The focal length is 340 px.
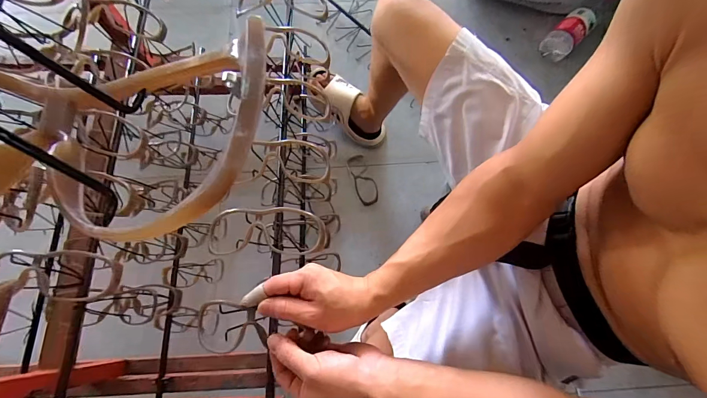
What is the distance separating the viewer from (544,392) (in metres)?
0.350

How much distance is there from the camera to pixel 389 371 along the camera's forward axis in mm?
355

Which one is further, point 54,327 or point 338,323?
point 54,327

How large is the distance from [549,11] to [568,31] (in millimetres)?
134

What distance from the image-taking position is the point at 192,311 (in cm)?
77.5

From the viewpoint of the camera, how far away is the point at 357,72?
1.242m

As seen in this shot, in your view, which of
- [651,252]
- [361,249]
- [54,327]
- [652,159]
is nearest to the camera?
[652,159]

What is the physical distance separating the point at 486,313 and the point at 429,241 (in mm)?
150

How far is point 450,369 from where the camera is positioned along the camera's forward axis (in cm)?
36.9

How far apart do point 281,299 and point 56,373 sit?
0.385 metres

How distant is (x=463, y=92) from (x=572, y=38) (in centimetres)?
87.1

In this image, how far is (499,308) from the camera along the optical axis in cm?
44.7

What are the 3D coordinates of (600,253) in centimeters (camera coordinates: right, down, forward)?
(26.1, 5.8, 36.4)

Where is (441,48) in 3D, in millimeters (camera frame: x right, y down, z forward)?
(134, -227, 522)

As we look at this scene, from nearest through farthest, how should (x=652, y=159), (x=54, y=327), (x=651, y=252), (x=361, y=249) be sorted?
(x=652, y=159) → (x=651, y=252) → (x=54, y=327) → (x=361, y=249)

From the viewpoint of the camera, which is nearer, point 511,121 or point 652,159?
point 652,159

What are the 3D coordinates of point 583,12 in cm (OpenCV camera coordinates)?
(73.0, -59.3, 109.6)

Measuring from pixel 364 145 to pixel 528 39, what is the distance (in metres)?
0.706

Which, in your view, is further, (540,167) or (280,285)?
(280,285)

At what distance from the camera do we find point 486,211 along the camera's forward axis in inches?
14.15

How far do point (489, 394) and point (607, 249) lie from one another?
0.623 ft

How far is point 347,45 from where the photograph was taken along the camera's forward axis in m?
1.184

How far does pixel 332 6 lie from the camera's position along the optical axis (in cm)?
128.3
